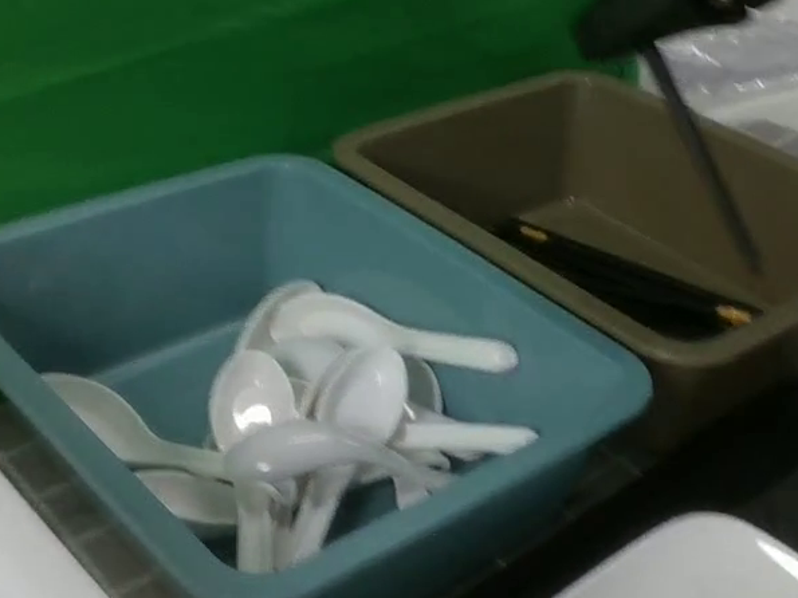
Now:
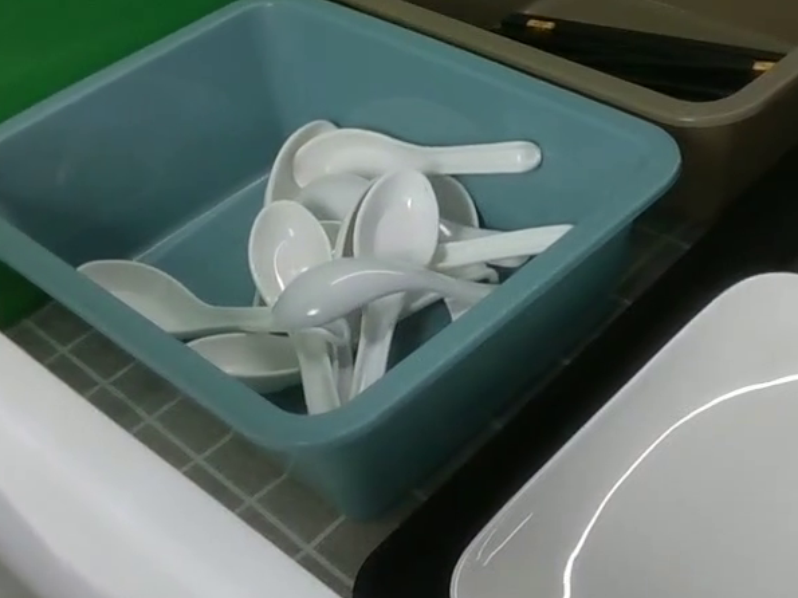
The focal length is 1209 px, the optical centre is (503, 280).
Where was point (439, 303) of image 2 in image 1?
[387, 481]
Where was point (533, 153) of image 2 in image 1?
[510, 355]
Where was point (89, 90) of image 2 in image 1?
[94, 210]
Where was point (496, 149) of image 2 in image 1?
[475, 344]
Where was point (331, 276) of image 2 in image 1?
[290, 435]
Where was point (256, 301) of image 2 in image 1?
[208, 444]
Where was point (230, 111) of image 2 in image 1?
[222, 257]
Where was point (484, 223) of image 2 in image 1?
[446, 410]
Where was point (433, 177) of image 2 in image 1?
[407, 358]
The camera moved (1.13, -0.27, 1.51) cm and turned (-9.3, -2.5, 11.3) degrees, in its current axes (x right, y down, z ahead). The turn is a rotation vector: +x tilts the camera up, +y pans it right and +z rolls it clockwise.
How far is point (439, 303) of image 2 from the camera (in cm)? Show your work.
Same point in image 1: (387, 481)
Lens distortion: small
Corrected for the turn = (387, 481) rotated by (9.3, 2.5, -11.3) degrees = (463, 297)
Disparity in x = 463 - 439 = 24 px
Pixels from centre = 463 - 503 = -40 px
Depth = (focal length · move right - pixels from centre · move ahead) / disparity = (1209 · 1.13 - (-40) · 1.51) / 24 = (1366.17 - (-60.4)) / 24 = 1426.57 / 24 = 59.4 cm
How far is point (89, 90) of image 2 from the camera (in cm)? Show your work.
Same point in image 1: (94, 210)
Lens distortion: small
Corrected for the turn = (94, 210) rotated by (9.3, 2.5, -11.3) degrees = (120, 91)
Disparity in x = 120 - 89 = 31 px
Pixels from centre = 120 - 503 = -383 px
Depth = (focal length · move right - pixels from centre · move ahead) / disparity = (1209 · 1.13 - (-383) · 1.51) / 31 = (1366.17 - (-578.33)) / 31 = 1944.5 / 31 = 62.7 cm
